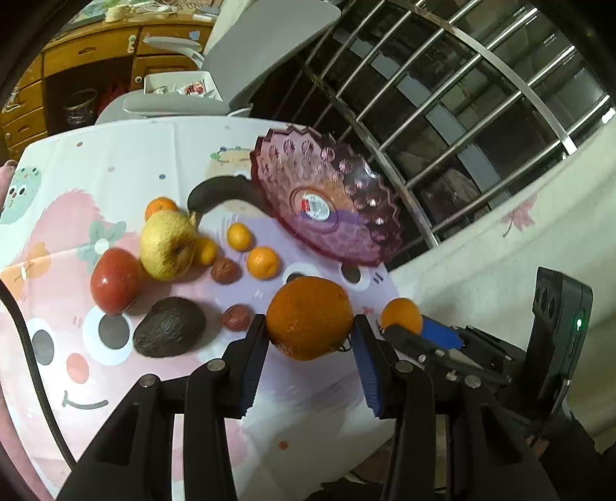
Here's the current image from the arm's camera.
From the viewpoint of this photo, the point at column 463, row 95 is 32.4 cm away.
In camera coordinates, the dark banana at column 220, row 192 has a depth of 30.0 cm.
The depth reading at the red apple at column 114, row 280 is 16.1 cm.
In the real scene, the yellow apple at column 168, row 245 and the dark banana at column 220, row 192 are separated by 13.1 cm, point to point.
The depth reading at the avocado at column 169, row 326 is 18.3 cm.
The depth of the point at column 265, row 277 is 28.6 cm.
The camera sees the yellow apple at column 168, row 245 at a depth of 19.6 cm.
